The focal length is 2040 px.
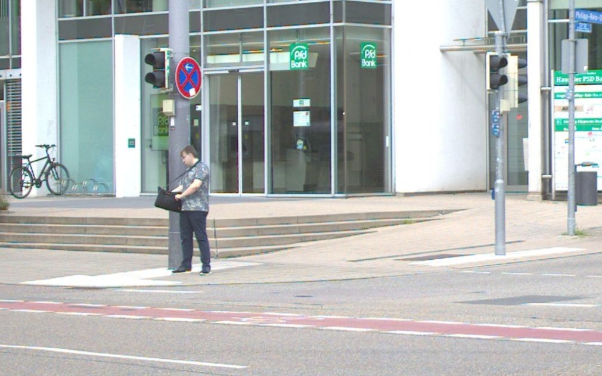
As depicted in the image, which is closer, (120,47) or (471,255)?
(471,255)

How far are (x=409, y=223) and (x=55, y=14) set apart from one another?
13.9m

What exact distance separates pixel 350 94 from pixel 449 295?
17422 mm

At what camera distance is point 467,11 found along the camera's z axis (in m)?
43.5

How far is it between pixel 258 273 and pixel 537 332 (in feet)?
38.3

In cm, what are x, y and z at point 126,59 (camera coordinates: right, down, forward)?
(-393, -287, 4620)

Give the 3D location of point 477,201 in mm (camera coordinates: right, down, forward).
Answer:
(3492, 259, 40208)

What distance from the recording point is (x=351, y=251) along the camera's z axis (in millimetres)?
32435

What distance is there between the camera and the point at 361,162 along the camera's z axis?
41.2 meters

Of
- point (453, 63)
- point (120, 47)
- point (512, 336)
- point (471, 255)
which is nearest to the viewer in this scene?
point (512, 336)

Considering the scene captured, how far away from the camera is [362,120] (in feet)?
135

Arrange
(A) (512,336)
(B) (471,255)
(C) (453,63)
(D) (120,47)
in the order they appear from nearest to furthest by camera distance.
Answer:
(A) (512,336)
(B) (471,255)
(C) (453,63)
(D) (120,47)

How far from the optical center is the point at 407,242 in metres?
33.7

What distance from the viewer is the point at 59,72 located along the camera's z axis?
46.8 metres

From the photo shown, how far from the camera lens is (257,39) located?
4365cm

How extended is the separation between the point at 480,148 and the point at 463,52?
211 cm

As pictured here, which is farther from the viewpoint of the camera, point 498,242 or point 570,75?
point 570,75

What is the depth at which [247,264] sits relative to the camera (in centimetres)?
3038

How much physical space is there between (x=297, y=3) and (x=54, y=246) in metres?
10.4

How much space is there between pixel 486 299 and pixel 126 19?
2400 cm

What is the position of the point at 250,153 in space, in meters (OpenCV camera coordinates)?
(-1.16, -0.80, 47.50)

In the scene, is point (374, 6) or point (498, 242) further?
point (374, 6)

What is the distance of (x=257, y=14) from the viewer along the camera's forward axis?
4335cm
